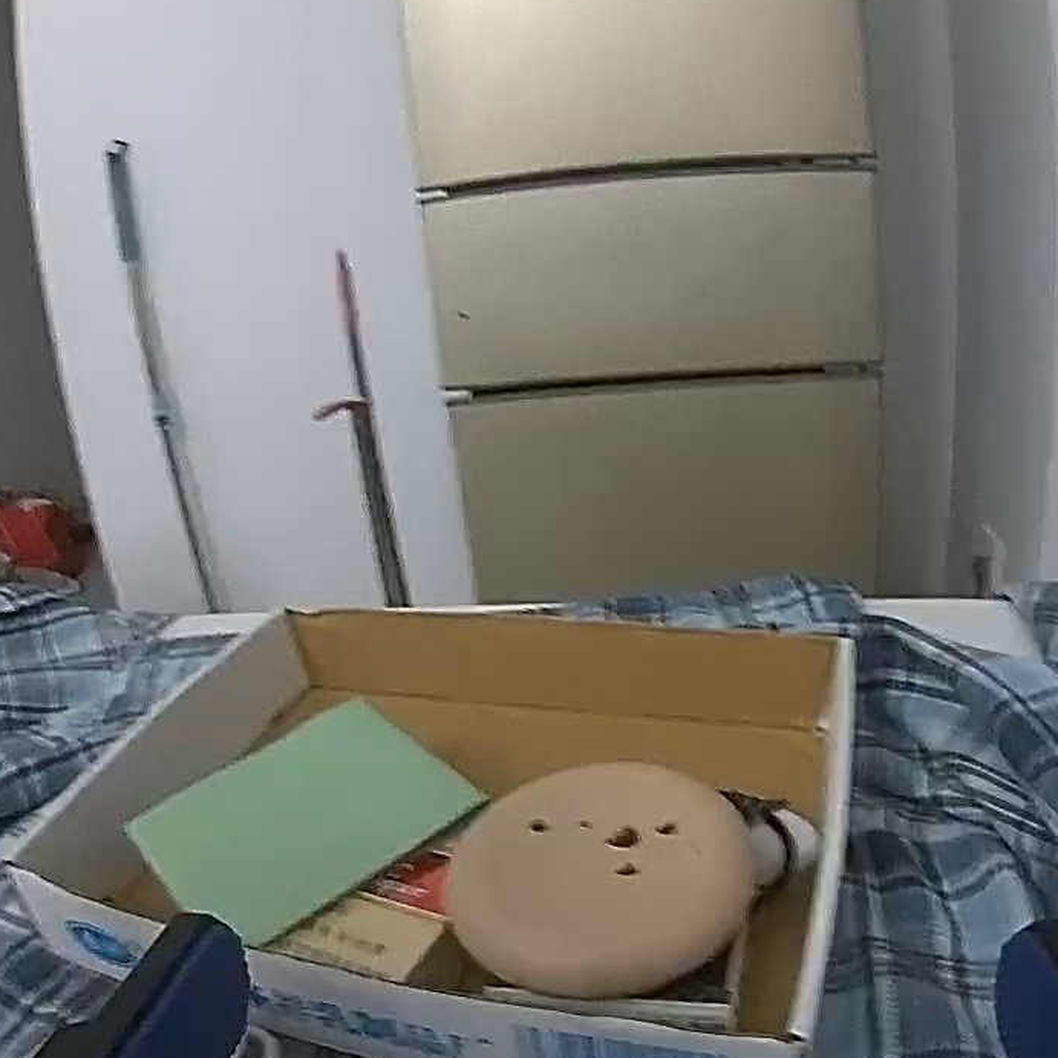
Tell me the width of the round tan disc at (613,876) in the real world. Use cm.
Around 8.1 cm, I'd say.
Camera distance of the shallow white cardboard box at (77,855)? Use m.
Around 0.277 m.
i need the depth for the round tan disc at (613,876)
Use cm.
23.9 cm from the camera.
